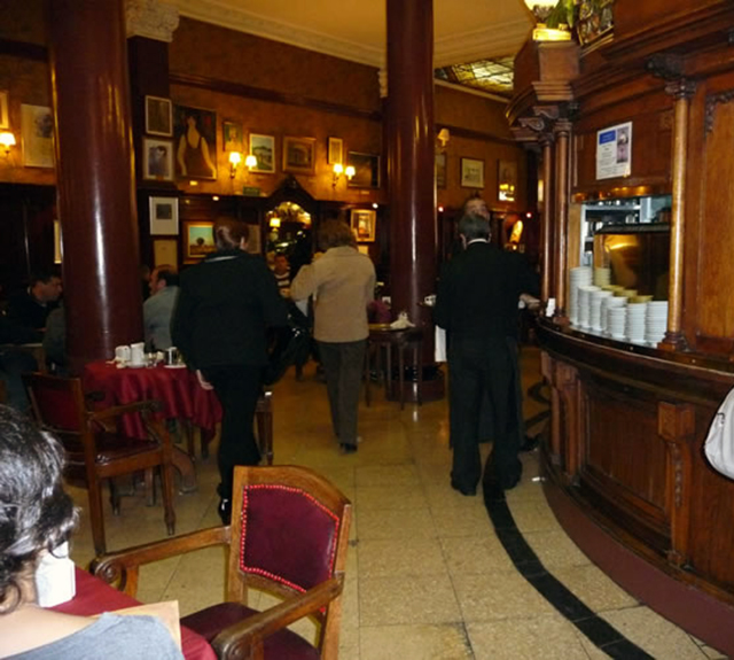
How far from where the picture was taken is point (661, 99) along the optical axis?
3094mm

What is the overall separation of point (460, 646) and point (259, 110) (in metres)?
10.3

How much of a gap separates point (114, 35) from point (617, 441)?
428 centimetres

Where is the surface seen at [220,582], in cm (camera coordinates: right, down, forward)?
(-69, 119, 335)

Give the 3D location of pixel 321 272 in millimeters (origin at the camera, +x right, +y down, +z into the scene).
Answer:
(-333, -421, 5230)

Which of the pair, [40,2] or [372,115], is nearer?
[40,2]

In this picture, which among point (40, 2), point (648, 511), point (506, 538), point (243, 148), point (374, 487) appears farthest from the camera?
point (243, 148)

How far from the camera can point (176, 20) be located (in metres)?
9.93

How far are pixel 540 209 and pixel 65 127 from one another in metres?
3.31

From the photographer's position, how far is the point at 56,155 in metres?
5.09

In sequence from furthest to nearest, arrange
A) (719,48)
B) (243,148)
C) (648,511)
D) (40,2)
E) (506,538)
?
(243,148) → (40,2) → (506,538) → (648,511) → (719,48)

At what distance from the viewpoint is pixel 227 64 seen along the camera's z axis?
36.4 feet

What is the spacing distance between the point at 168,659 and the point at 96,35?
4.87 metres

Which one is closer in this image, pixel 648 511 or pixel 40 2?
pixel 648 511

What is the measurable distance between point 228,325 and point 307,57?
9.63 m

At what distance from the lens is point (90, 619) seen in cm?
112

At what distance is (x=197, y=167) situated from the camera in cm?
1086

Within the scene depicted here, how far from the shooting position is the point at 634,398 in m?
3.21

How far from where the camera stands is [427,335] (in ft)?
24.3

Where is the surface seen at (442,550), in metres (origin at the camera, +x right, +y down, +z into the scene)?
(0.38, 1.13, 3.64)

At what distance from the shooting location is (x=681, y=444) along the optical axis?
9.35ft

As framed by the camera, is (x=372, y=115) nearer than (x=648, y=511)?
No

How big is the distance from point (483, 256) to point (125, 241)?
104 inches
